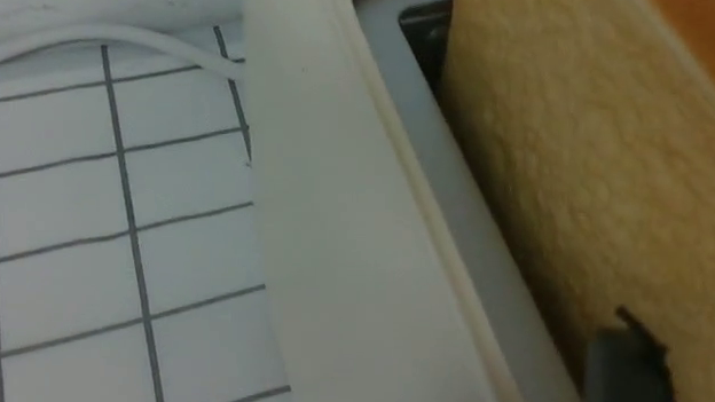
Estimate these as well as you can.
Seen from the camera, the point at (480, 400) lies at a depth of 6 in.
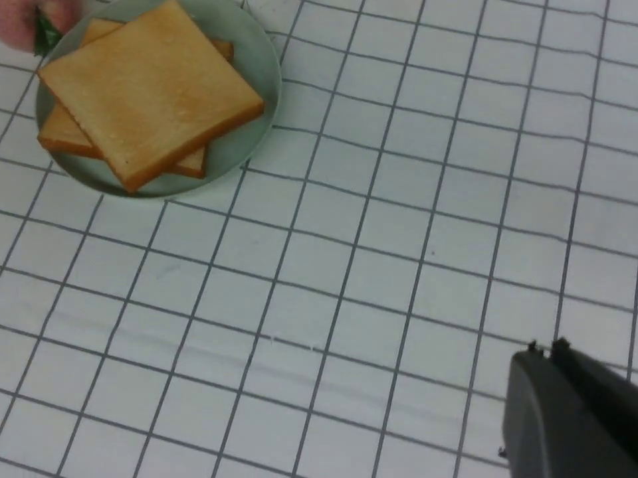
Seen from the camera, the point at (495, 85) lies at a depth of 18 in.
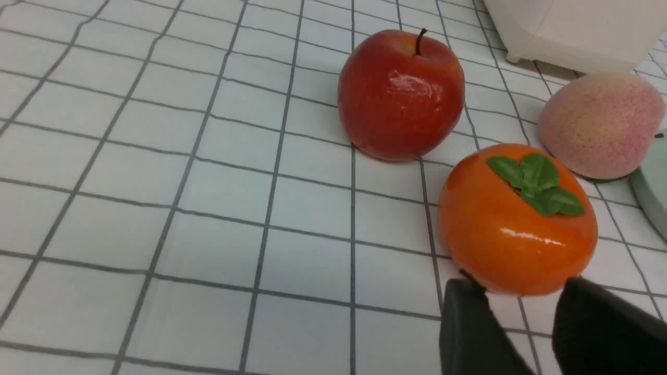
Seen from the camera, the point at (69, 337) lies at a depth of 7 in.
